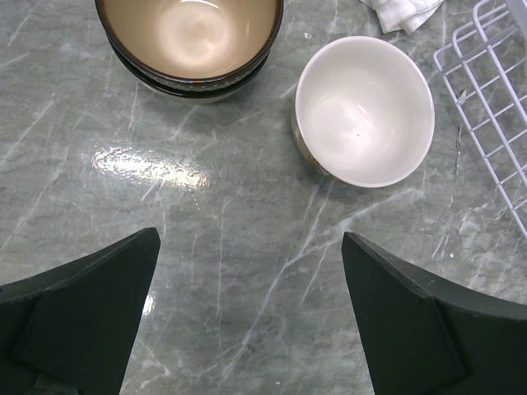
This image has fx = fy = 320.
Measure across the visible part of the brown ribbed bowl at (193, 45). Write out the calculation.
Real size ≈ 9.4 cm
Edges: (113, 46), (271, 46)
Size in the image = 271 - 113 = 158 px
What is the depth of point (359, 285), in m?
0.124
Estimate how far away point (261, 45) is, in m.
0.203
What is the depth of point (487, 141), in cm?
33.8
